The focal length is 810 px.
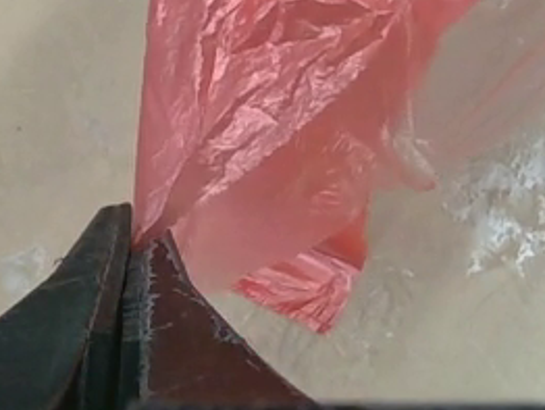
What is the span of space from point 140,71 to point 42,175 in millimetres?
77

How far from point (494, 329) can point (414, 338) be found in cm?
3.7

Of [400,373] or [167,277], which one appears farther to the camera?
[400,373]

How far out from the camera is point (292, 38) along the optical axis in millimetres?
132

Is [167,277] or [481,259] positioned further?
[481,259]

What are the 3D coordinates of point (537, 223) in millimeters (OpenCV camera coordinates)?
(127, 8, 413)

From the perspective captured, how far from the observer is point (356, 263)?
402 mm

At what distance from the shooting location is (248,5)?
12.9 cm

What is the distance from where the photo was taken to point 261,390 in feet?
0.260

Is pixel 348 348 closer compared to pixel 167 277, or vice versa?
pixel 167 277

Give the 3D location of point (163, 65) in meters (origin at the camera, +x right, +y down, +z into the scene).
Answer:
(-0.018, -0.023, 0.130)

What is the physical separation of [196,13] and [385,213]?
0.972ft

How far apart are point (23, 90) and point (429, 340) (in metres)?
0.245

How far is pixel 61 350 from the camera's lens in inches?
3.34

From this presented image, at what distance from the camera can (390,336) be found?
40.8cm

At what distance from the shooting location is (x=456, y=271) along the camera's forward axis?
1.348 feet

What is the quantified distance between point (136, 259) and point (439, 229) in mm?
312

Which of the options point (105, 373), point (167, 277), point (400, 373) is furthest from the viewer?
point (400, 373)

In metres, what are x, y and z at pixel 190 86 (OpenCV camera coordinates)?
(-0.013, -0.019, 0.130)

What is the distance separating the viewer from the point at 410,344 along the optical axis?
407 millimetres

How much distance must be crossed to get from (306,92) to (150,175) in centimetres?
2.9

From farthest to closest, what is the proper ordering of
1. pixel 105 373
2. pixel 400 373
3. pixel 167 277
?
pixel 400 373 > pixel 167 277 > pixel 105 373

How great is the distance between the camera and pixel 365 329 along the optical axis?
0.409m
